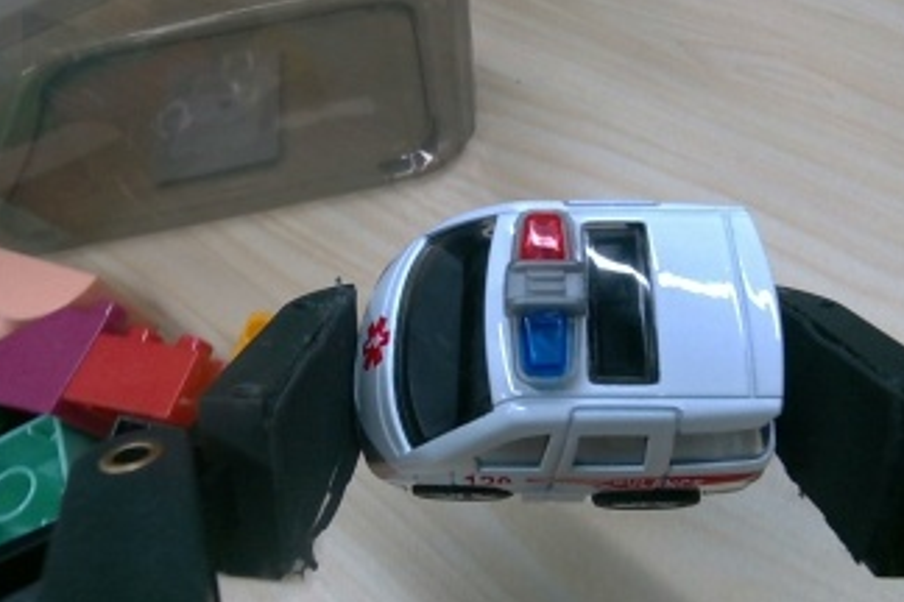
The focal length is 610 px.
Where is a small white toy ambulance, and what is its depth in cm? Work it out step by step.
Position in the image: (576, 349)
Edges: (358, 355), (782, 355)
Apparent size = 782 − 358 = 424 px
Physical size ≈ 5.7 cm
Depth = focal length × physical size / apparent size = 610 × 5.7 / 424 = 8.2 cm
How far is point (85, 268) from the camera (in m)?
0.215
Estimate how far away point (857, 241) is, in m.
0.194
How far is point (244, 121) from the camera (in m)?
0.244
